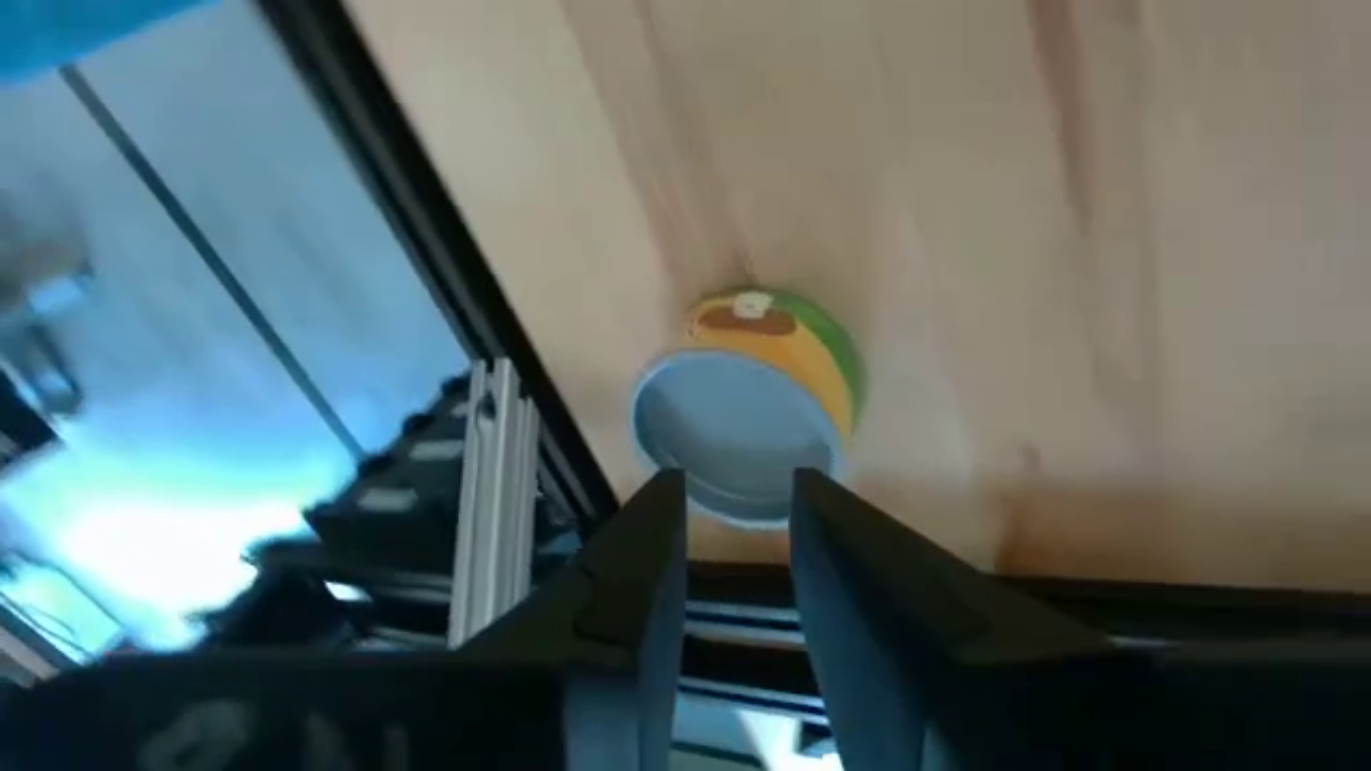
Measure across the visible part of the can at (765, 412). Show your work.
Real span ~ 5.9 cm
Endpoints: (679, 347), (844, 473)
Span in the image = sqrt((844 - 679)**2 + (473 - 347)**2) = 208 px
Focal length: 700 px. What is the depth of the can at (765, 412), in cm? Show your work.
Depth = focal length * real span / span in the image = 700 * 5.9 / 208 = 19.9 cm
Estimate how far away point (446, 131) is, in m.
0.219
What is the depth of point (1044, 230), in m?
0.165
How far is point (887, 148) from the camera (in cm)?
16.8
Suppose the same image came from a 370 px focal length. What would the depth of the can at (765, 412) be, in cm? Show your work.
Depth = focal length * real span / span in the image = 370 * 5.9 / 208 = 10.5 cm
